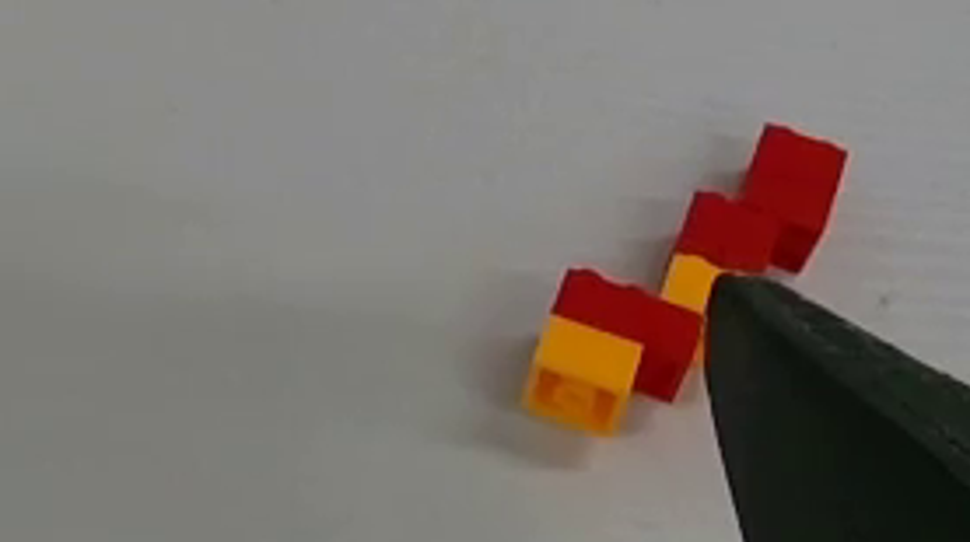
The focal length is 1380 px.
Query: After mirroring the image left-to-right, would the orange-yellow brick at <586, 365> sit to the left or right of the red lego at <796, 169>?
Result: Right
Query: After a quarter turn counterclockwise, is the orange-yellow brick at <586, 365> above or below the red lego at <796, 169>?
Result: Below
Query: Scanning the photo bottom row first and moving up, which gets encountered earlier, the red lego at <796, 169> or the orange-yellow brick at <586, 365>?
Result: The orange-yellow brick
